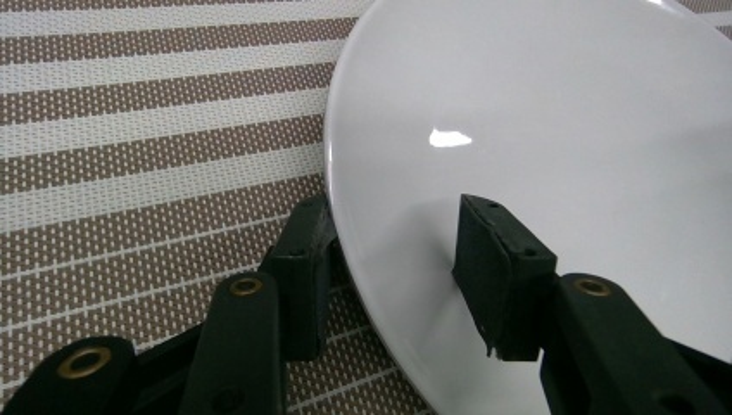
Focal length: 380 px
Which is closest to the camera between the spot at pixel (454, 161) and the spot at pixel (90, 365)? Should be the spot at pixel (90, 365).
What depth does the camera see the spot at pixel (327, 294) at? Close to 8.7 cm.
Based on this photo, what's the distance between the spot at pixel (655, 253) and the spot at pixel (351, 232)? 11.3 cm
